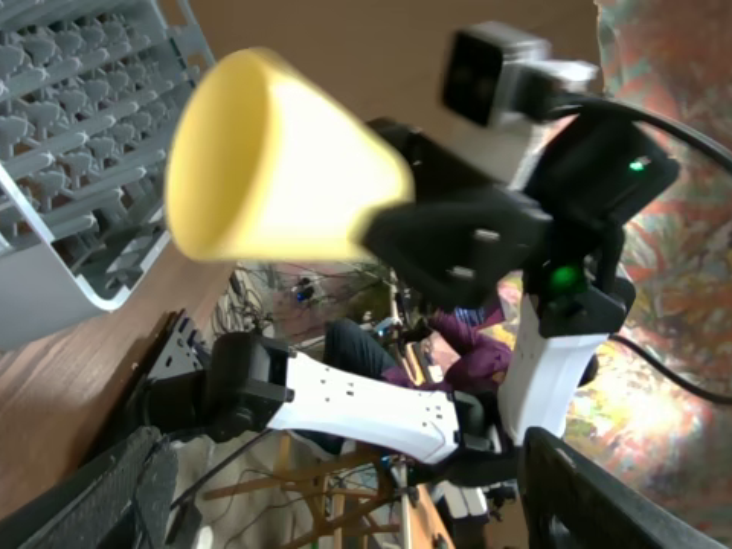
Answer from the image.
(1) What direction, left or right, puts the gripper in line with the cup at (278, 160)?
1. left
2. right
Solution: 1.
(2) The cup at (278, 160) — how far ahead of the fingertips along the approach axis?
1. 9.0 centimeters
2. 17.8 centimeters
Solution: 1.
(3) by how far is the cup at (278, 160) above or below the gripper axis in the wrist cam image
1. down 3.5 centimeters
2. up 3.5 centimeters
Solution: 2.
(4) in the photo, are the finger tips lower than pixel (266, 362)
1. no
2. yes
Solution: 2.
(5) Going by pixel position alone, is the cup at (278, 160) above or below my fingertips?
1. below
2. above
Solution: 2.
